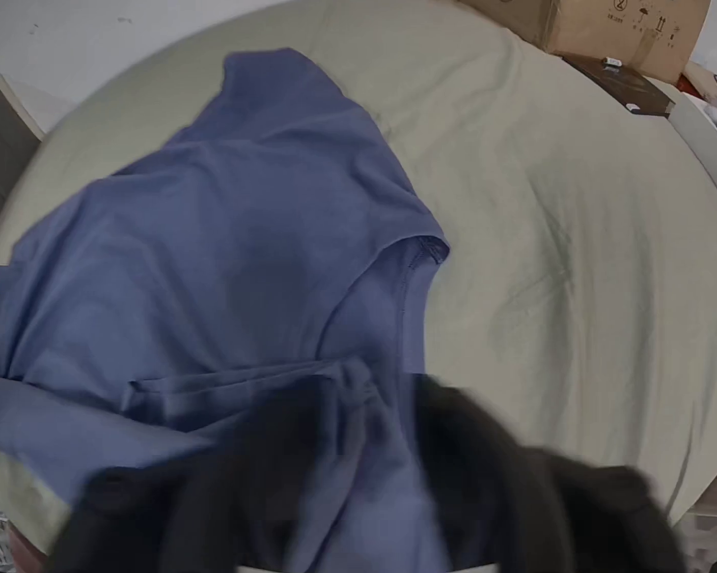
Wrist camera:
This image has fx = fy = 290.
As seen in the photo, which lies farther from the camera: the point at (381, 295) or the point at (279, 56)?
The point at (279, 56)

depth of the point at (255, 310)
6.8 inches

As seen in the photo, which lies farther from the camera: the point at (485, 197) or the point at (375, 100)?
The point at (375, 100)

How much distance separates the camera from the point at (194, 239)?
7.8 inches

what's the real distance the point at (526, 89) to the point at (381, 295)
11.9 inches

